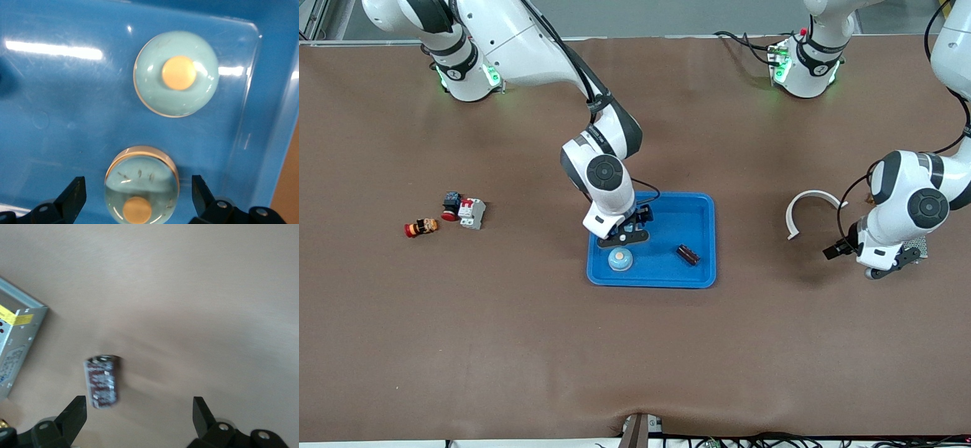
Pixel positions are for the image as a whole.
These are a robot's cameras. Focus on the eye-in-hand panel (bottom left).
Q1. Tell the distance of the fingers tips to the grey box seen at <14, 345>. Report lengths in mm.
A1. 133

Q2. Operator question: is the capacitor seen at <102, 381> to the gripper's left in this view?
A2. Yep.

